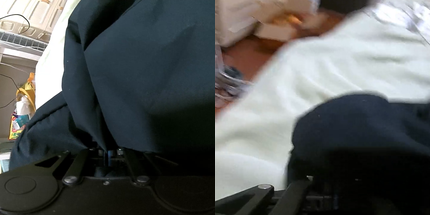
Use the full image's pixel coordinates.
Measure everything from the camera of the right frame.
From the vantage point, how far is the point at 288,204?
0.263 ft

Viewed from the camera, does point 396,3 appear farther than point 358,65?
Yes

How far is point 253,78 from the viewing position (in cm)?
108.4

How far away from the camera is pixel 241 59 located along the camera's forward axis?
1197 mm

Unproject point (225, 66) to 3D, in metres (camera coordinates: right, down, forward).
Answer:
(-0.450, -0.193, 0.957)

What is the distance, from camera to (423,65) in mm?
400

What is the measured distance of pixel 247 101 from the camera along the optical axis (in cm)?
27.3

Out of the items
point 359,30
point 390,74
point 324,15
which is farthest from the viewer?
point 324,15

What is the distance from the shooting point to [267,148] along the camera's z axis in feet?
0.698

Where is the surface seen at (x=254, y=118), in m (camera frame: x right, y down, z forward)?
(-0.078, 0.012, 0.246)

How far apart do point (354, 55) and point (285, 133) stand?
203 mm

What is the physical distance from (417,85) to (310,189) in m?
0.292

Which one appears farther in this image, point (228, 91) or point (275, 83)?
point (228, 91)

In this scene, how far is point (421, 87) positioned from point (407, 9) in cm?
56.4

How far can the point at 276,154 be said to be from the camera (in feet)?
0.687

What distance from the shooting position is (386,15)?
0.547 metres

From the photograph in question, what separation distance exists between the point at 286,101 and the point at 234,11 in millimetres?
1178
